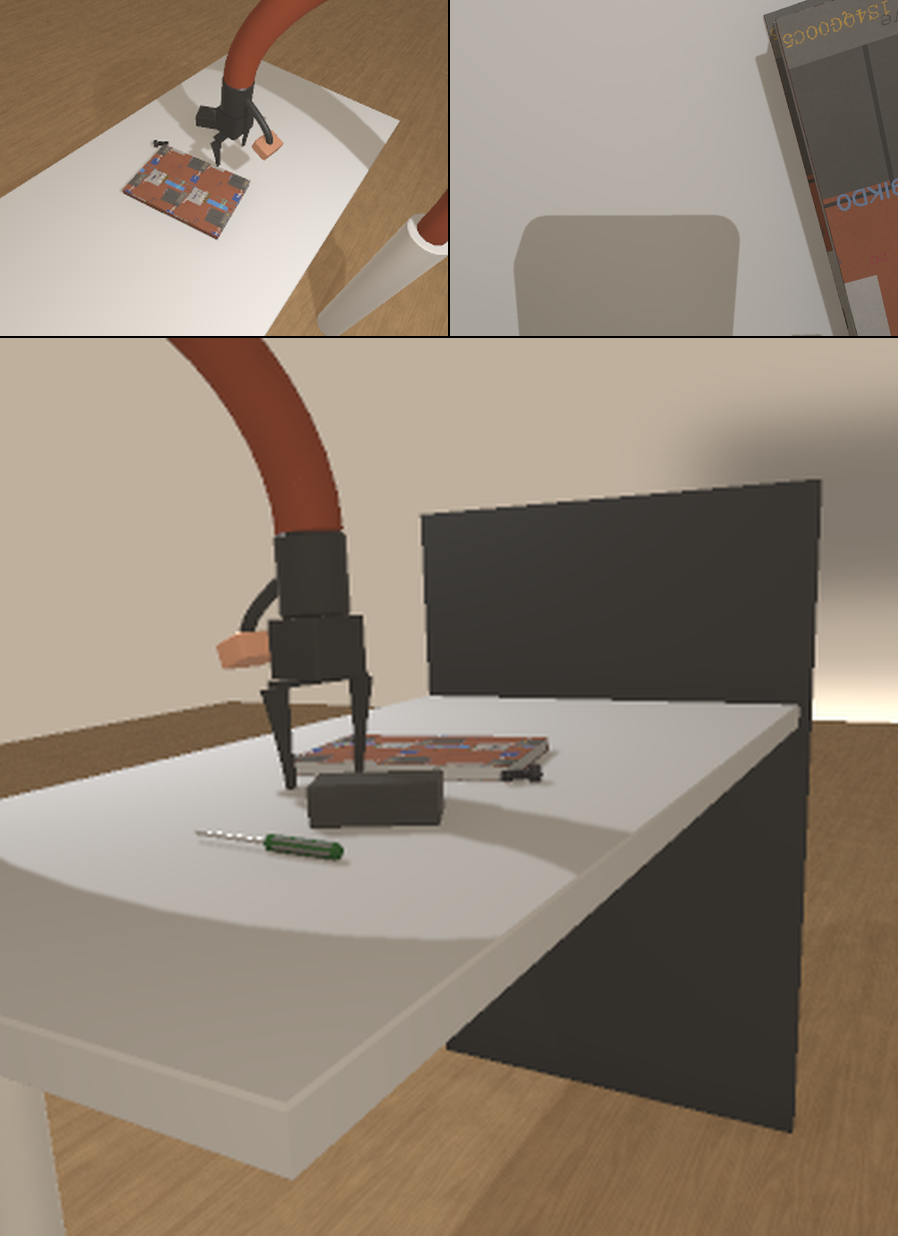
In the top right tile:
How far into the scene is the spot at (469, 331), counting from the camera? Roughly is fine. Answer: Looks like 13 cm.
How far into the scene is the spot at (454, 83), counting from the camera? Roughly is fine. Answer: Looks like 11 cm.
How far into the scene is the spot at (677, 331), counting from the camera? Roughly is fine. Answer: Looks like 13 cm.
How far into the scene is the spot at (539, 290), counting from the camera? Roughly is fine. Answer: Looks like 13 cm.
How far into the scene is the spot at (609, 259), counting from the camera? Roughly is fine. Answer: Looks like 13 cm.
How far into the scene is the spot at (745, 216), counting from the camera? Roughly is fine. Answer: Looks like 12 cm.
